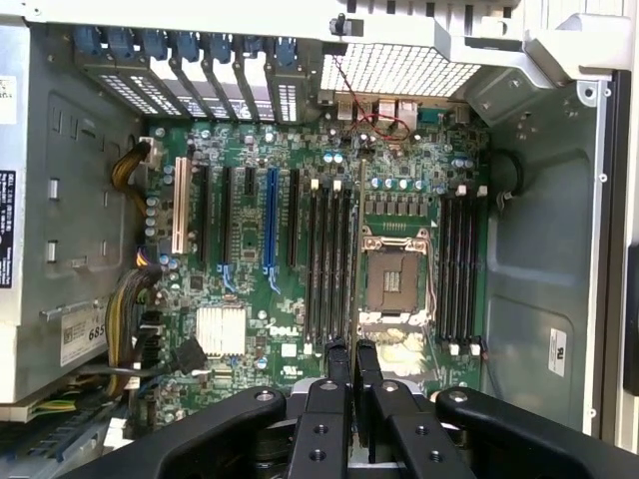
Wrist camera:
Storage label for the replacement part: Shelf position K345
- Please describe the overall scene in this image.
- The image shows the inside of an open computer case, with a green circuit board fitted between grey metal walls. The board holds several long slots, a silver heat sink, and a square processor socket, while bundles of cables run along the left side. A black gripper extends into the view from the bottom edge.
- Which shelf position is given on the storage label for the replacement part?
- The shelf position given is K345.
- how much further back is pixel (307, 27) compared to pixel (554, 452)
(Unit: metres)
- 0.137m
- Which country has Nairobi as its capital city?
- Nairobi is the capital city of Kenya.
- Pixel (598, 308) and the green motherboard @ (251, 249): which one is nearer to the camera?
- Pixel (598, 308)
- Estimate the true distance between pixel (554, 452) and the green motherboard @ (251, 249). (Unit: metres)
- 0.309m
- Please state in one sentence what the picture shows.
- The picture shows a black gripper positioned over the interior of an opened desktop computer.
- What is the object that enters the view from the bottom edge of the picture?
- It is a black mechanical gripper.
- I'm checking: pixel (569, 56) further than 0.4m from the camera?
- No
